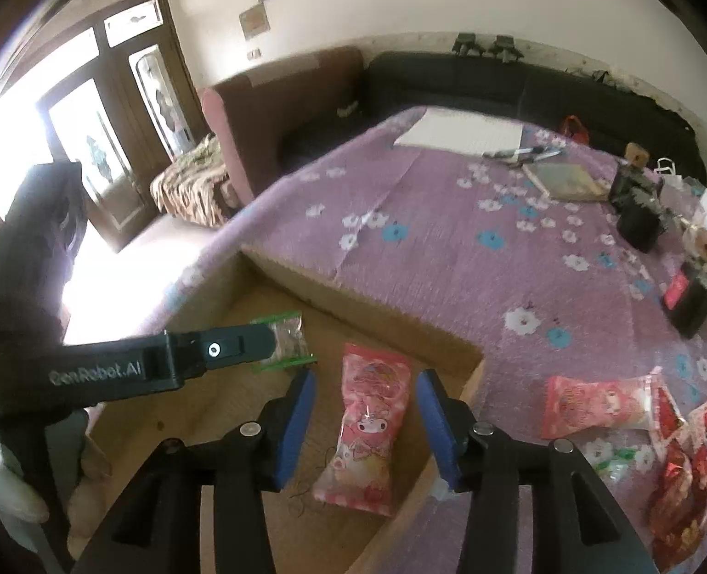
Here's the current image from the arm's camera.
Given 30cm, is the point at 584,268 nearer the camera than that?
yes
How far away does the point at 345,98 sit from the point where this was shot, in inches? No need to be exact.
51in
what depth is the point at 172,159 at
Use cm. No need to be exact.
233cm
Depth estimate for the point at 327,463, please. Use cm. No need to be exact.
13cm
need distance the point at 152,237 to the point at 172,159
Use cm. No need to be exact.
100cm
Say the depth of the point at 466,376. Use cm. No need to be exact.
15cm
